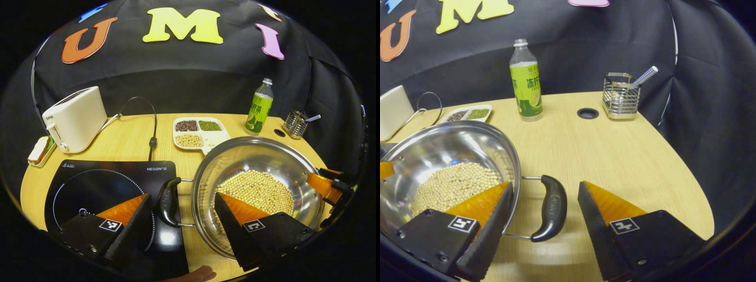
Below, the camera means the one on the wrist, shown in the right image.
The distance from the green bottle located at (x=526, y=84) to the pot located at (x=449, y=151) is 22 centimetres.
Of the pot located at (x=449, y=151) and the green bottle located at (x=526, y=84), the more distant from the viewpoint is the green bottle.
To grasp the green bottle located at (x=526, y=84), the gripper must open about 6 centimetres.
